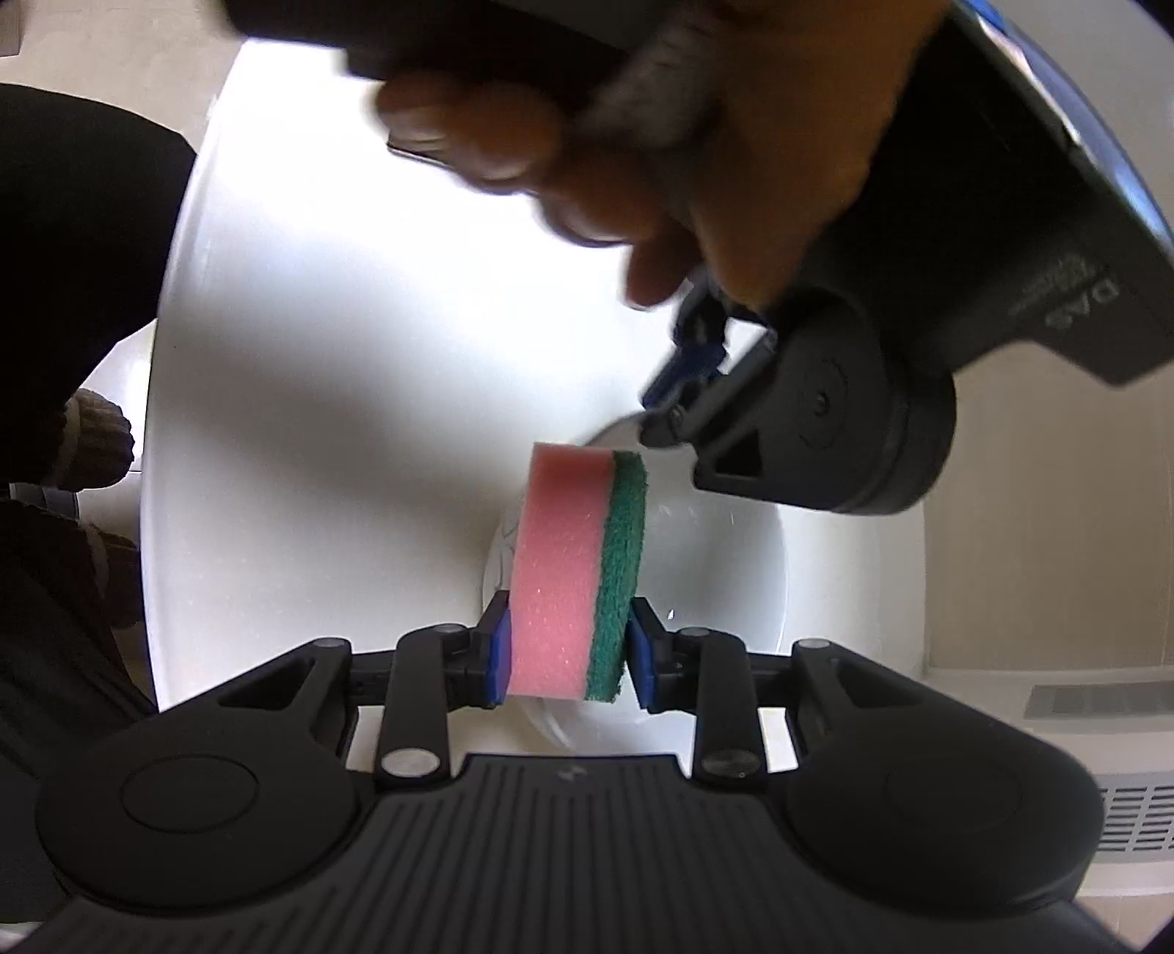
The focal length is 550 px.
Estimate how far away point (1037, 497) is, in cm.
38.9
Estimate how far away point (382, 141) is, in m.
0.172
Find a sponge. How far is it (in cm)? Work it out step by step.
Location: (580, 531)
Edges: (560, 698), (590, 447)
Apparent size = sqrt((590 - 560)^2 + (698 - 447)^2) = 253 px
Actual size: about 6.0 cm
Distance = focal length * actual size / apparent size = 550 * 6.0 / 253 = 13.0 cm
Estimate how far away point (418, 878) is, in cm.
3.9
